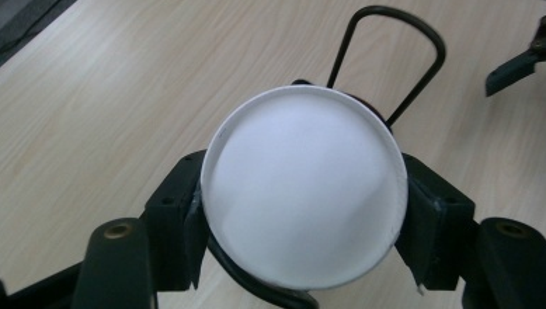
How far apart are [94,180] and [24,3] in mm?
1463

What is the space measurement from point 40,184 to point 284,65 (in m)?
0.27

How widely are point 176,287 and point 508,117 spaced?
36.8cm

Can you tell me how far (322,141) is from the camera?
0.08m

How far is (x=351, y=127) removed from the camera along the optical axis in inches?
3.23

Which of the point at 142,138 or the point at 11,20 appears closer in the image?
the point at 142,138

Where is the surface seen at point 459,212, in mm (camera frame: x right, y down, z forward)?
(42, 13, 69)

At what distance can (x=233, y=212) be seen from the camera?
0.265 feet

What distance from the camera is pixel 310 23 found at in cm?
36.2

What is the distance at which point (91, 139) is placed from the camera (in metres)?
0.30

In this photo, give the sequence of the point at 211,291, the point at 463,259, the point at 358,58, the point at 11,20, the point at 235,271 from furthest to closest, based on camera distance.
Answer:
the point at 11,20
the point at 358,58
the point at 211,291
the point at 235,271
the point at 463,259

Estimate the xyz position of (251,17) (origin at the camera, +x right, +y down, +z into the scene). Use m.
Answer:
(-0.026, -0.165, 0.365)

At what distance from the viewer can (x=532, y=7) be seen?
372mm

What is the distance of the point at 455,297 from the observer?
25.4 cm

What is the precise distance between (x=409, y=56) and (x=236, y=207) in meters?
0.33

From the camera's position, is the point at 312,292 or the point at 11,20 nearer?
the point at 312,292

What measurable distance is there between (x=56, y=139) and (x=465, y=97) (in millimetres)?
428

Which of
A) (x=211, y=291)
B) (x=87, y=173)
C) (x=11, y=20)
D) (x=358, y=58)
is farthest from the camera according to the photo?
(x=11, y=20)

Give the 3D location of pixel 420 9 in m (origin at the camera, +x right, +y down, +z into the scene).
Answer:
(0.180, -0.178, 0.372)

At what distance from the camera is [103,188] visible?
285 mm

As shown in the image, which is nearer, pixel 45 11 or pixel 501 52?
pixel 501 52

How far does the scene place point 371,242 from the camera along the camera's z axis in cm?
7.8
